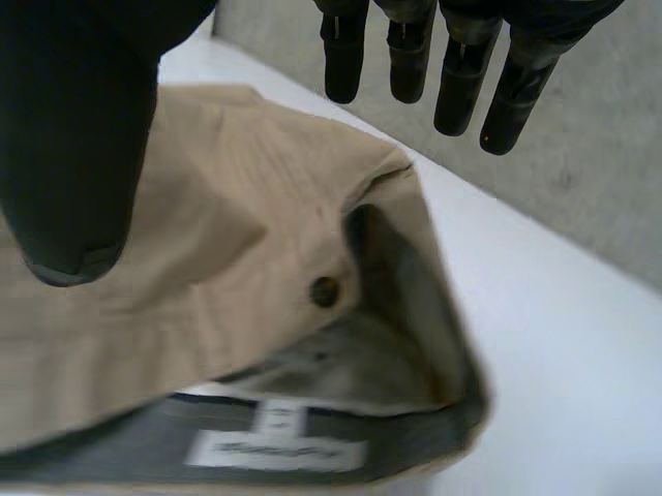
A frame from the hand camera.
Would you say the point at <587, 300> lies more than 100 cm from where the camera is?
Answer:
no
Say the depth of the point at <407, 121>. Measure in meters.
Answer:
It's about 0.697 m away.
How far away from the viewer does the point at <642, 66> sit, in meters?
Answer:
I'd estimate 0.486 m.
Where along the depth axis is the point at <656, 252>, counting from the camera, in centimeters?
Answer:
It's 53.3 cm away.
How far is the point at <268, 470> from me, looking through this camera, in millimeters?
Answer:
Around 195 mm.
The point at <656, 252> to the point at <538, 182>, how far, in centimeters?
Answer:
Somewhere around 17.3 cm.
